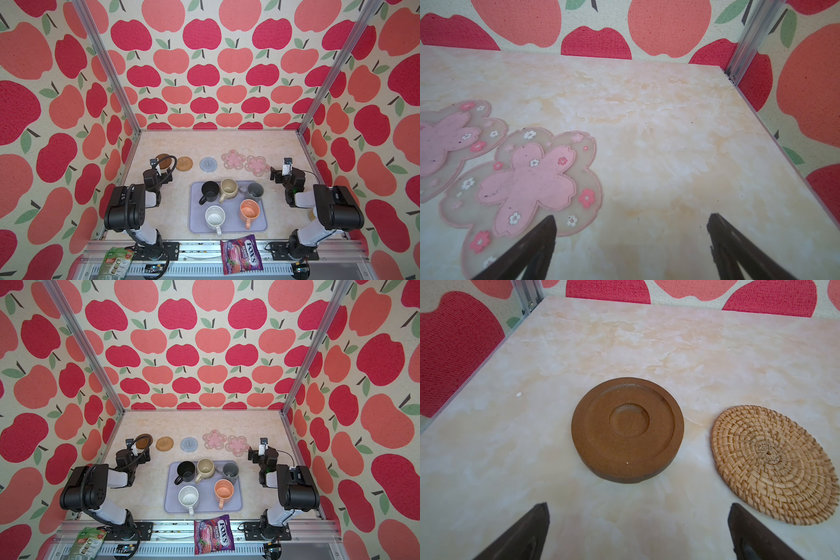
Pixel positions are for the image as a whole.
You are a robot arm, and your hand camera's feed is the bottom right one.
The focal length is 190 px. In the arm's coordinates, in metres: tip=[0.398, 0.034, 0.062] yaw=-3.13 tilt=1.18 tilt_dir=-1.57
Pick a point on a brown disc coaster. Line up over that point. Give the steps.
Brown disc coaster: at (627, 429)
Going straight down, the gripper lands at: (635, 532)
Error right in the picture ≈ -0.007 m
Error up in the picture ≈ 0.080 m
Picture right, in the arm's axes = (cos(yaw), sin(yaw)) = (cos(-3.13), sin(-3.13)) = (-1.000, -0.012)
Picture up, in the arm's axes = (-sin(yaw), cos(yaw)) = (0.012, -1.000)
Move = error right · picture right + error up · picture up = -0.007 · (-1.000, -0.012) + 0.080 · (0.012, -1.000) = (0.008, -0.080) m
Goal = tip + move = (0.398, 0.034) + (0.008, -0.080) = (0.406, -0.046) m
Length of the move = √(0.008² + (-0.080)²) = 0.080 m
Lined up already (within 0.02 m)? 0.080 ≥ 0.02, so no
